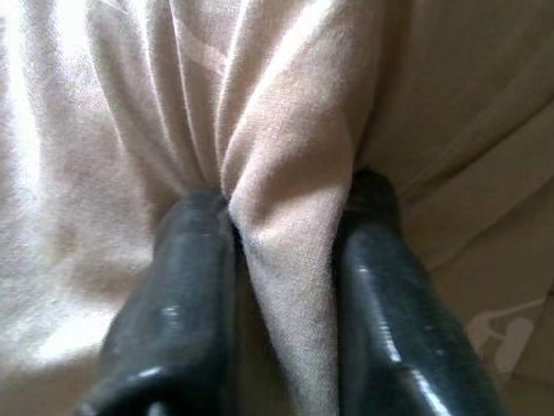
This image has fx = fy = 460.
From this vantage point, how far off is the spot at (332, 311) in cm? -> 6.9
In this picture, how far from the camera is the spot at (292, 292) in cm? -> 7.0
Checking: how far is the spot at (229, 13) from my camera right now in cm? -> 7.4
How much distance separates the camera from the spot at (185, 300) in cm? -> 5.8
